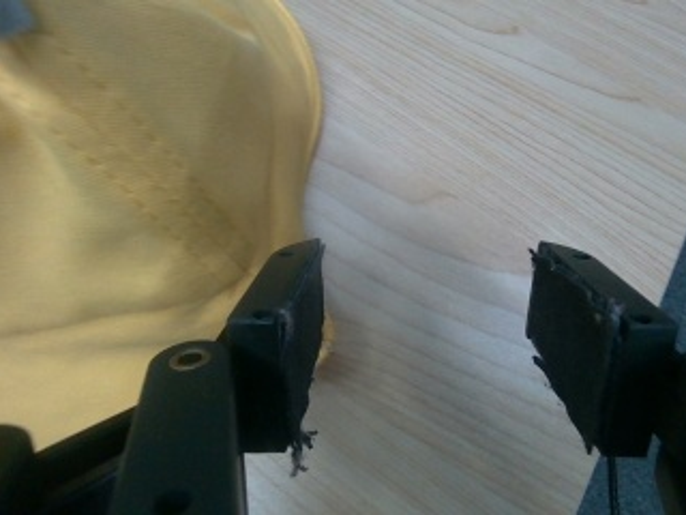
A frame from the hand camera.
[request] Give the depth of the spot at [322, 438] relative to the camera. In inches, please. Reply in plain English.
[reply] From the lens, the spot at [322, 438] is about 6.0 in away.
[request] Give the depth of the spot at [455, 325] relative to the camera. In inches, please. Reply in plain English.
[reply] From the lens, the spot at [455, 325] is about 6.5 in away.
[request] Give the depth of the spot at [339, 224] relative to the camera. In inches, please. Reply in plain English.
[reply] From the lens, the spot at [339, 224] is about 7.0 in away.
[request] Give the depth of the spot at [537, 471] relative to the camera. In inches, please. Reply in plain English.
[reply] From the lens, the spot at [537, 471] is about 5.9 in away.
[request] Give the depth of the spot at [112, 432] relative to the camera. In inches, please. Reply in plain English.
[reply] From the lens, the spot at [112, 432] is about 2.7 in away.
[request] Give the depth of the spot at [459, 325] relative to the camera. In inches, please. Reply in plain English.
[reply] From the lens, the spot at [459, 325] is about 6.5 in away.
